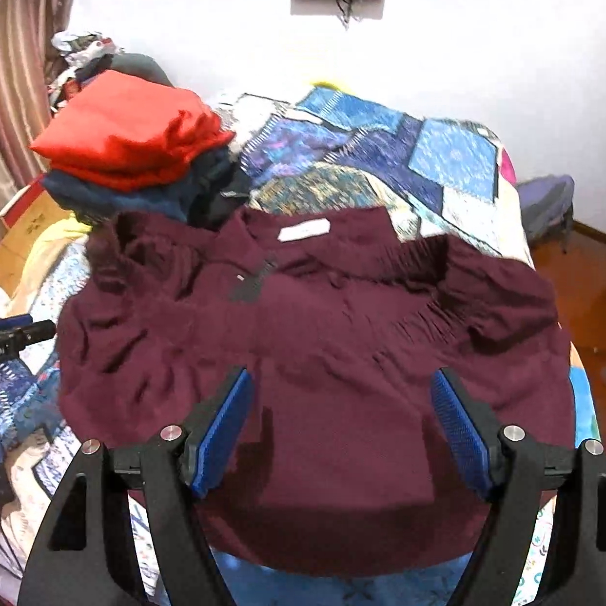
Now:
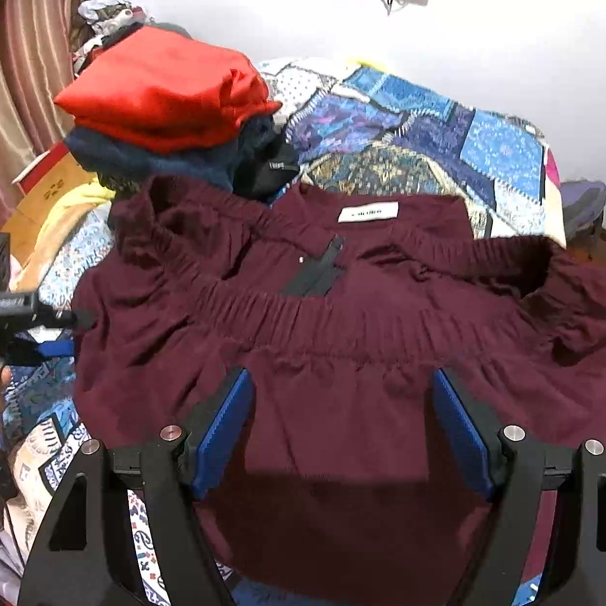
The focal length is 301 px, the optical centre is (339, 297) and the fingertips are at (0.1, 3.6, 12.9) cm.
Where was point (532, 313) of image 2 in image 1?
[443, 307]
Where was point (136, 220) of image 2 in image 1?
[105, 252]
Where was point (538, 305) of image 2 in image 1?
[446, 299]
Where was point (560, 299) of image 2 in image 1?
[464, 290]
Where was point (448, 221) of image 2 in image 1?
[371, 230]
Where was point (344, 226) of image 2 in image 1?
[283, 245]
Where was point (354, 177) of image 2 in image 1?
[293, 199]
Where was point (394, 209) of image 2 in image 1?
[326, 224]
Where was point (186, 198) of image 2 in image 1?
[145, 230]
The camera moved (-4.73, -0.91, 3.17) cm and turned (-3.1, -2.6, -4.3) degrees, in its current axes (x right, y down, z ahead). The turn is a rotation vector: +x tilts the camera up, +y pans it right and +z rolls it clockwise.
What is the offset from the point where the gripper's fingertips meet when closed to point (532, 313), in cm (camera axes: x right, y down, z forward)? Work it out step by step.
Match in image 1: (443, 307)
Lens distortion: too large to triangulate
Depth by eye ≈ 17.0 cm
Right of the camera ≈ 12.8 cm
Down from the camera ≈ 1.1 cm
Offset = (right, down, depth) − fingertips = (12.8, 1.1, 17.0) − (0.1, 3.6, 12.9) = (12.7, -2.5, 4.1) cm
Would closing now pinch that exact spot? no
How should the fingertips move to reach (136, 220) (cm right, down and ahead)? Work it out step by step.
Match in image 1: (105, 252)
Lens distortion: too large to triangulate
Depth by eye ≈ 22.7 cm
Right of the camera ≈ -18.9 cm
Down from the camera ≈ -7.2 cm
Offset = (right, down, depth) − fingertips = (-18.9, -7.2, 22.7) − (0.1, 3.6, 12.9) = (-19.0, -10.8, 9.8) cm
Would closing now pinch that exact spot? no
